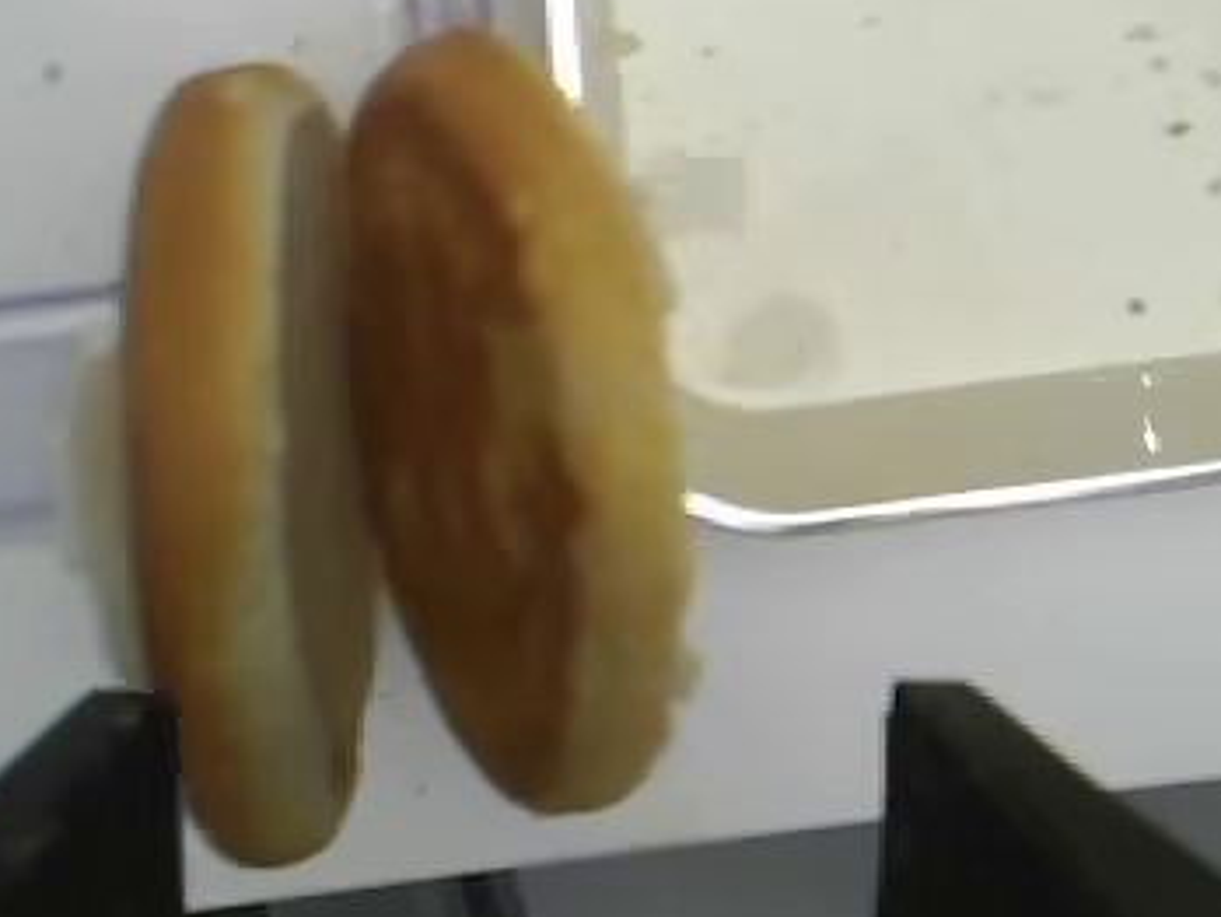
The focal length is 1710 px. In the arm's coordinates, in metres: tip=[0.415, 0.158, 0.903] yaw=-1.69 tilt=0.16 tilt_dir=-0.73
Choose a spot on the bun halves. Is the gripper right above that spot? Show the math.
Bun halves: pixel (397, 442)
Going straight down, the gripper lands at: (469, 530)
Offset right in the picture ≈ -0.007 m
Offset up in the picture ≈ 0.003 m
Picture right, in the arm's axes = (cos(yaw), sin(yaw)) = (cos(-1.69), sin(-1.69)) = (-0.119, -0.993)
Picture up, in the arm's axes = (-sin(yaw), cos(yaw)) = (0.993, -0.119)
Move = offset right × picture right + offset up × picture up = -0.007 × (-0.119, -0.993) + 0.003 × (0.993, -0.119) = (0.004, 0.007) m
Target = tip + move = (0.415, 0.158) + (0.004, 0.007) = (0.419, 0.165) m
Length of the move = √(0.004² + 0.007²) = 0.008 m
Lined up (within 0.02 m)? 0.008 < 0.02, so yes
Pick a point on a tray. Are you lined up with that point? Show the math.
Tray: pixel (974, 404)
Going straight down, the gripper lands at: (469, 530)
Offset right in the picture ≈ 0.078 m
Offset up in the picture ≈ -0.003 m
Picture right, in the arm's axes = (cos(yaw), sin(yaw)) = (cos(-1.69), sin(-1.69)) = (-0.119, -0.993)
Picture up, in the arm's axes = (-sin(yaw), cos(yaw)) = (0.993, -0.119)
Move = offset right × picture right + offset up × picture up = 0.078 × (-0.119, -0.993) + (-0.003) × (0.993, -0.119) = (-0.012, -0.077) m
Target = tip + move = (0.415, 0.158) + (-0.012, -0.077) = (0.403, 0.081) m
Length of the move = √((-0.012)² + (-0.077)²) = 0.078 m
Lined up (within 0.02 m)? 0.078 ≥ 0.02, so no
